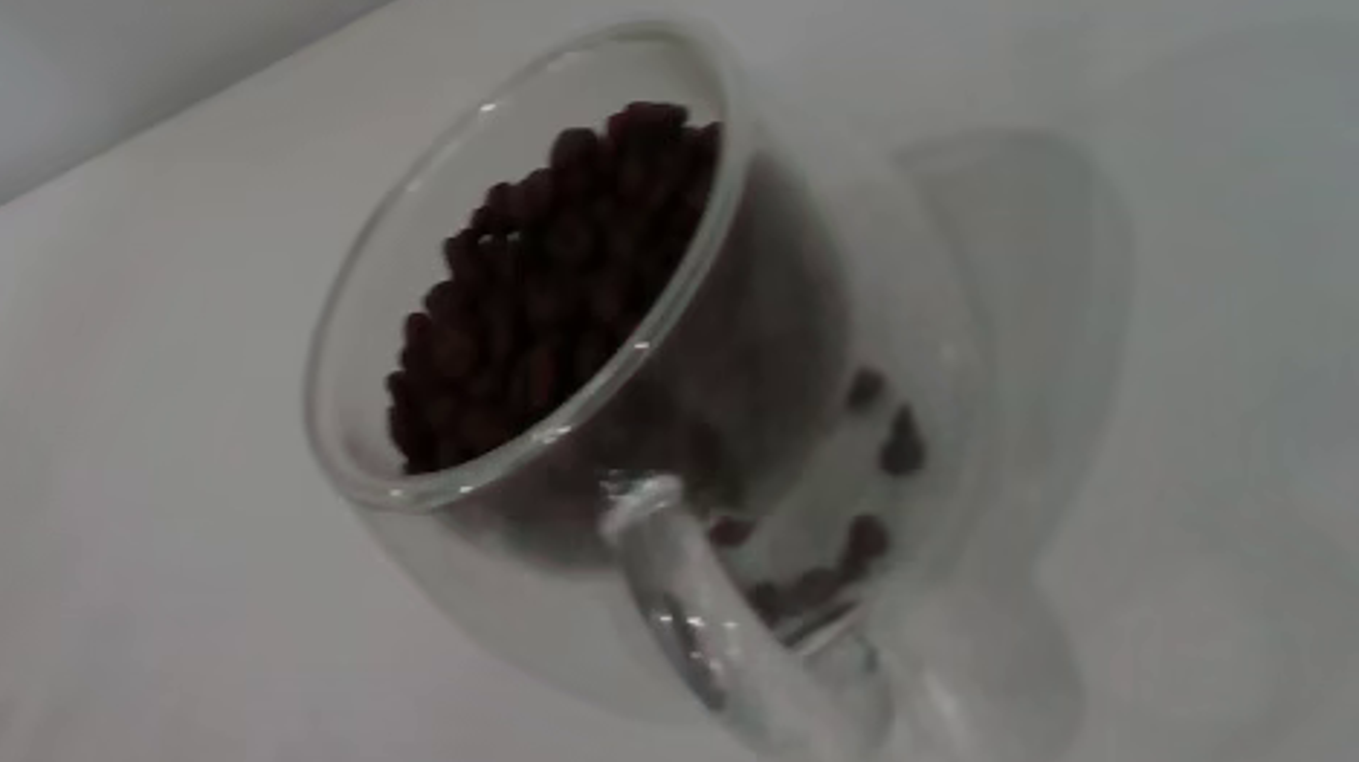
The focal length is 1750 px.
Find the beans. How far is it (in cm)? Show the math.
Location: (549, 270)
Edges: (398, 448), (688, 116)
Apparent size = √((688 − 398)² + (448 − 116)²) = 441 px
Physical size ≈ 7.1 cm
Distance from the camera = focal length × physical size ÷ apparent size = 1750 × 7.1 ÷ 441 = 28.2 cm
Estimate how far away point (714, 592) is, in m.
0.229
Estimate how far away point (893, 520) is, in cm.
28.3
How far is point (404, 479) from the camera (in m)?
0.253
